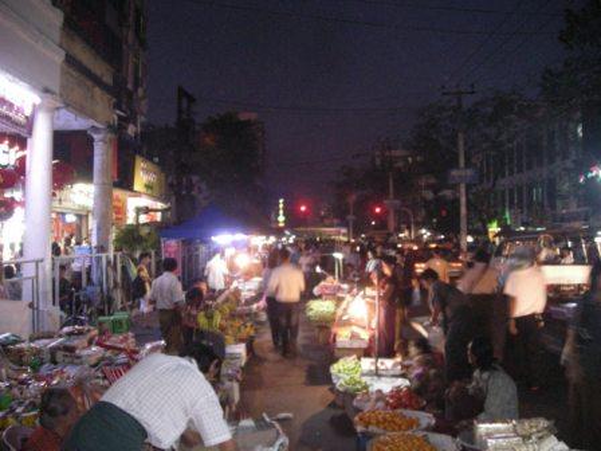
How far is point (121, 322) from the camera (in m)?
9.84
